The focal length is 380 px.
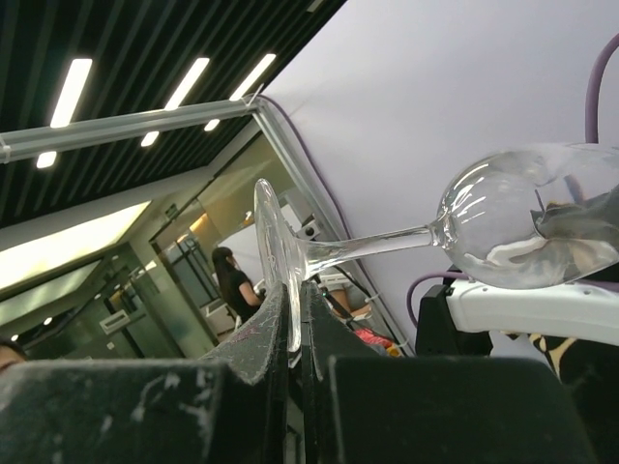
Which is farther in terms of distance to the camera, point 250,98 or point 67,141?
point 250,98

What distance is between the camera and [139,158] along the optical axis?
3717mm

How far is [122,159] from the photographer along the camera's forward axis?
138.69 inches

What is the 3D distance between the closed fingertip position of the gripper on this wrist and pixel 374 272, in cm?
80.0

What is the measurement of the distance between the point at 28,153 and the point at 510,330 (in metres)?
0.674

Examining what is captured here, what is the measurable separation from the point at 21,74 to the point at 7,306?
377.2 cm

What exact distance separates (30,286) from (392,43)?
208.93 inches

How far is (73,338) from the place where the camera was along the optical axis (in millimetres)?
4785

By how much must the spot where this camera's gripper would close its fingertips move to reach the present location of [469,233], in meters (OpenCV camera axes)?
(0.073, -0.021, 0.014)

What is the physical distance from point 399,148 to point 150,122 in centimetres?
49.1

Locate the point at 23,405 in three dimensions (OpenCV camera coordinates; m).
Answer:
(-0.024, 0.014, 0.031)

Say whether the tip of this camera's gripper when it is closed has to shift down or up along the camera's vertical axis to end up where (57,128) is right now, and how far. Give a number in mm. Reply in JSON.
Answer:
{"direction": "up", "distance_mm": 186}

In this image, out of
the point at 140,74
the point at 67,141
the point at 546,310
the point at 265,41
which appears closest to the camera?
the point at 546,310

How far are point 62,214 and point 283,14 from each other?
2799 mm

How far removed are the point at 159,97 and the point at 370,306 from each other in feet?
8.478

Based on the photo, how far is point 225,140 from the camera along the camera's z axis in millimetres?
4577

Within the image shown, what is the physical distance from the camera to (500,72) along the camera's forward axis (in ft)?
2.080

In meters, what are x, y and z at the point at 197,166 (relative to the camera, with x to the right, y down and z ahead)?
(-1.420, -0.871, 4.815)

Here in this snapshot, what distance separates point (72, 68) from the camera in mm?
2000

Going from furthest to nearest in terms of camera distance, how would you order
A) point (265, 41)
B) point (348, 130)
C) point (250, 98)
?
point (265, 41)
point (250, 98)
point (348, 130)

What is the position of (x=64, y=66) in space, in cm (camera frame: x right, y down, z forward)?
(-128.8, -88.8, 196.8)

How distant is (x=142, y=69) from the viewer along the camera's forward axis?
96.23 inches

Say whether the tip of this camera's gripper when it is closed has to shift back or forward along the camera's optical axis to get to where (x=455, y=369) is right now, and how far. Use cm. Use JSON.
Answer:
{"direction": "back", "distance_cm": 11.5}

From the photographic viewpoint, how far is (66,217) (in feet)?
12.155

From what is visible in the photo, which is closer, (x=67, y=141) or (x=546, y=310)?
(x=546, y=310)

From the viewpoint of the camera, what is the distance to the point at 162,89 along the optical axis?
9.114 ft
